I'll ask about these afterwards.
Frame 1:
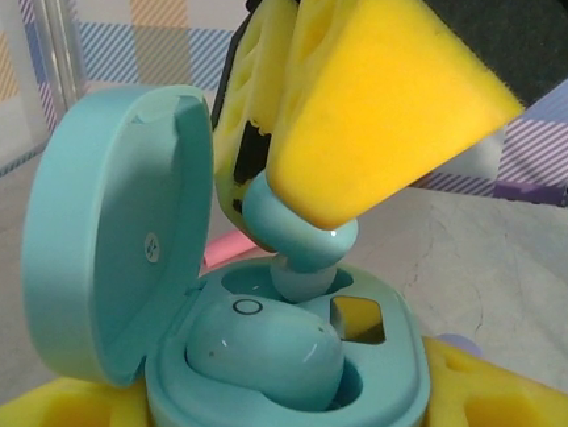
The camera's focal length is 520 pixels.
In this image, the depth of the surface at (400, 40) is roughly 7.4 cm.
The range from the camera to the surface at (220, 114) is 12.6 cm.
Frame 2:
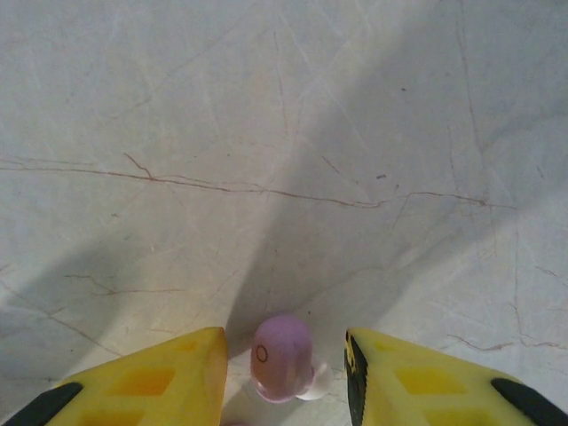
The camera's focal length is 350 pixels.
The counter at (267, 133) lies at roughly 8.6 cm from the camera.
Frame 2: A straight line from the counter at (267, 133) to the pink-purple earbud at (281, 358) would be 5.6 cm long.
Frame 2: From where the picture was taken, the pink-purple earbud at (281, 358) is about 8.6 cm away.
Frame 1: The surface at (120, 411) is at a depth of 6.4 cm.
